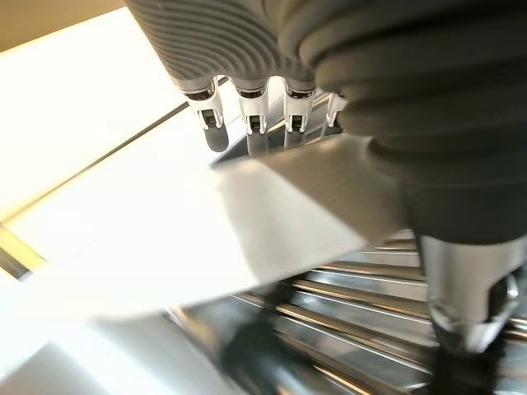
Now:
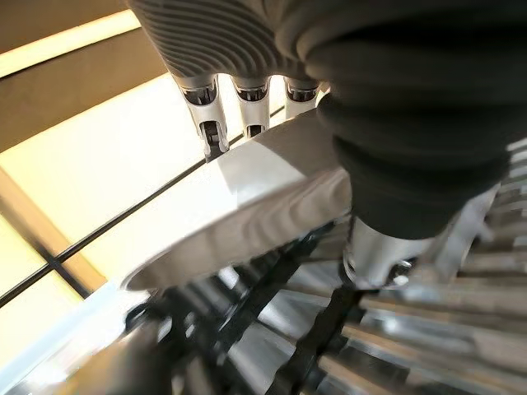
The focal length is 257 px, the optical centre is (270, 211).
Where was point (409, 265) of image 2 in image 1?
on the gripper
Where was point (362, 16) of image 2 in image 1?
on the gripper
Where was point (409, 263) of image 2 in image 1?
on the gripper
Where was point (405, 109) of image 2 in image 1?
on the gripper
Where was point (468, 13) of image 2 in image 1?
on the gripper
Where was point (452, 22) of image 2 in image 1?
on the gripper
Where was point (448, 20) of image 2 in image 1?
on the gripper
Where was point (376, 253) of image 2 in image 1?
on the gripper
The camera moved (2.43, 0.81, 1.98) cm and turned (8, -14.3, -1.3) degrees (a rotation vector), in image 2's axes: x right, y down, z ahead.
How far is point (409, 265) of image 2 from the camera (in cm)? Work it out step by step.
Match in image 1: it moves with the camera, so can't triangulate
Depth ≈ 8.9 cm
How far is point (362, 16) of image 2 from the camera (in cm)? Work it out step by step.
Match in image 1: it moves with the camera, so can't triangulate
Depth ≈ 4.3 cm
